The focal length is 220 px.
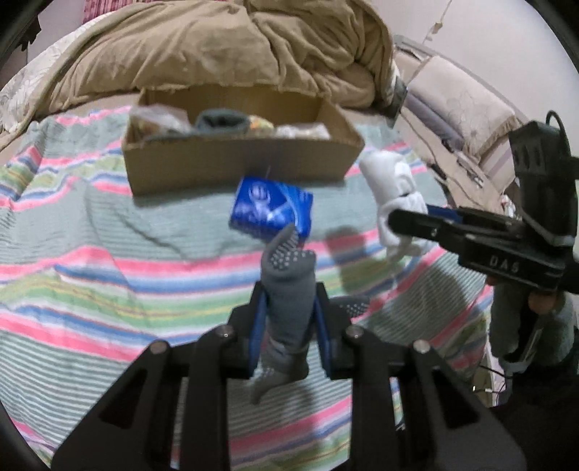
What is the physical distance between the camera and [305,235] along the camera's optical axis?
19.6 cm

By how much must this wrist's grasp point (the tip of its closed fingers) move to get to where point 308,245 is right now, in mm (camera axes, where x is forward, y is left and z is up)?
(100, -22, 24)

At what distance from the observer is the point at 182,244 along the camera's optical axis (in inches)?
7.01

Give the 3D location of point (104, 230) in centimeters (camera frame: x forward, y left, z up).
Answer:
(14.5, 16.1, 0.4)

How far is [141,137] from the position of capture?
166 millimetres

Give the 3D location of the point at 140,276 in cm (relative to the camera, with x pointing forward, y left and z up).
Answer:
(15.7, 12.5, -3.6)

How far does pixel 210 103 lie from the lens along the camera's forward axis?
0.778 feet

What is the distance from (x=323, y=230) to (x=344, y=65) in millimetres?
527

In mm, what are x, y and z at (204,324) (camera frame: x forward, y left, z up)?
(165, 69, -74)

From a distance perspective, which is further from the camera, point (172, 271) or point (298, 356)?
point (172, 271)

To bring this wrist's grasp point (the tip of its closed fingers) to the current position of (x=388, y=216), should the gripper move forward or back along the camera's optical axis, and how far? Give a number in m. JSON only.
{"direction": "forward", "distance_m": 0.029}

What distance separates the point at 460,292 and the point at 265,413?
27.1 centimetres

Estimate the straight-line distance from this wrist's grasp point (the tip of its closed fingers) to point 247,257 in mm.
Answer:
82

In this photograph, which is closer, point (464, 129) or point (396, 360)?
point (396, 360)

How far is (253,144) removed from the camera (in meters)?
0.182

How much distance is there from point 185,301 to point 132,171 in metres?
0.124

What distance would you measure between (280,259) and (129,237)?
0.148m

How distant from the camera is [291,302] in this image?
9.8cm

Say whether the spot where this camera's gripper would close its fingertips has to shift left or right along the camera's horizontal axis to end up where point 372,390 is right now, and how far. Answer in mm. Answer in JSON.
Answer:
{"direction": "right", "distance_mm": 24}

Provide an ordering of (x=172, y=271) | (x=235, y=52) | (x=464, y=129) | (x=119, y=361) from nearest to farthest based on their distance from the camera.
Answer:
(x=119, y=361) → (x=172, y=271) → (x=235, y=52) → (x=464, y=129)

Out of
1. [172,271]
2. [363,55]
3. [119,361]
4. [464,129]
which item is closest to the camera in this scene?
[119,361]

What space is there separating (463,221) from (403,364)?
0.508ft

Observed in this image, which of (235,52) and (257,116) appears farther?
(235,52)

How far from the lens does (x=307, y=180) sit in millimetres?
261

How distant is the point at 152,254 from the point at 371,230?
241mm

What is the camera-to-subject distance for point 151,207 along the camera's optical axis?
184 millimetres

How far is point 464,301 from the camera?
216 mm
